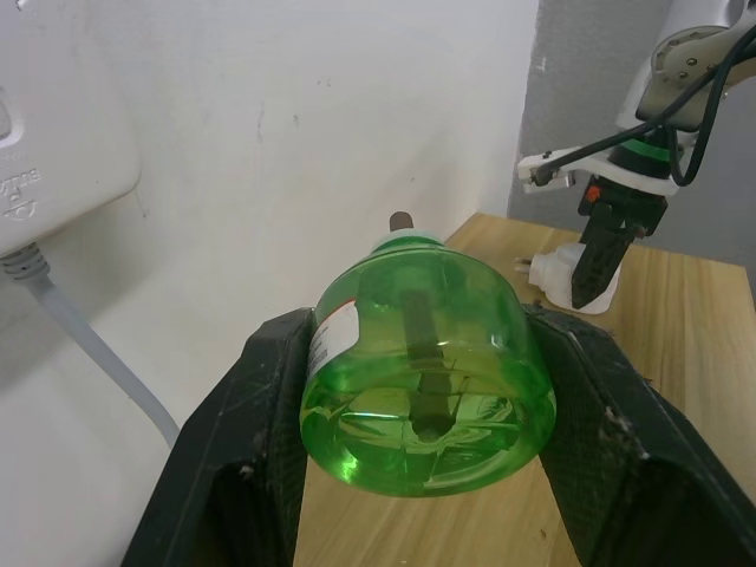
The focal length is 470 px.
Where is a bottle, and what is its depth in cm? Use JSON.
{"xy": [429, 396], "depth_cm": 7.5}
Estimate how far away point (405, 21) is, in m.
0.350
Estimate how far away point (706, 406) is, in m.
0.333
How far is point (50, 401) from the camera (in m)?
0.196
